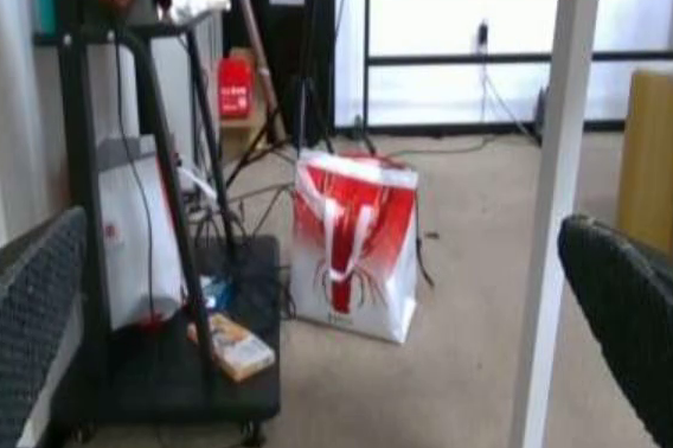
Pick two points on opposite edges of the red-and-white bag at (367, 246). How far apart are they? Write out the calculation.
Physical size ≈ 28.8 cm
Opposite edges: (293, 244), (415, 248)
Size in pixels = √((415 - 293)² + (248 - 244)²) = 122 px
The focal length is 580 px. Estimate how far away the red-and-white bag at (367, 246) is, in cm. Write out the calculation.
Depth = focal length × physical size / size in pixels = 580 × 28.8 / 122 = 136.9 cm
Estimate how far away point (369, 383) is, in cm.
122.5
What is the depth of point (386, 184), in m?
1.298
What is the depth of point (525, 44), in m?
2.918
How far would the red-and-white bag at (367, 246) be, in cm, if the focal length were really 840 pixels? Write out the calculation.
Depth = focal length × physical size / size in pixels = 840 × 28.8 / 122 = 198.3 cm
